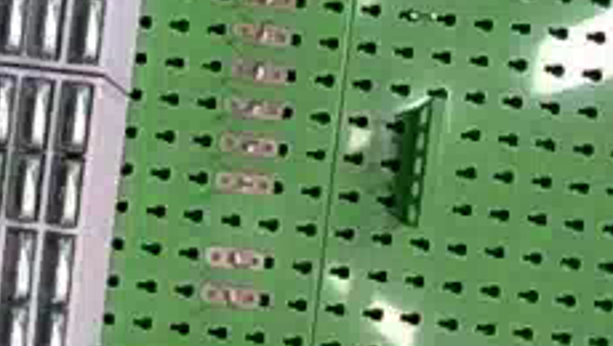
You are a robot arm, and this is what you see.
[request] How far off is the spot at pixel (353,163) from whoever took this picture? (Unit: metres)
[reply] 0.798 metres
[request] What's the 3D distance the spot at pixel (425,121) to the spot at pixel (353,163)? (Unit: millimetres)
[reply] 115 millimetres
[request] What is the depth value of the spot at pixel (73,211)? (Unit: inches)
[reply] 22.8 inches
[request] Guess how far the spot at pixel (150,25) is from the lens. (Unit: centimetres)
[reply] 76.4 centimetres
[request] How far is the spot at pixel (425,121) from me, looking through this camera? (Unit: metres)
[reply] 0.738 metres
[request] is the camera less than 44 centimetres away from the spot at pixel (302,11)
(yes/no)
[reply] no
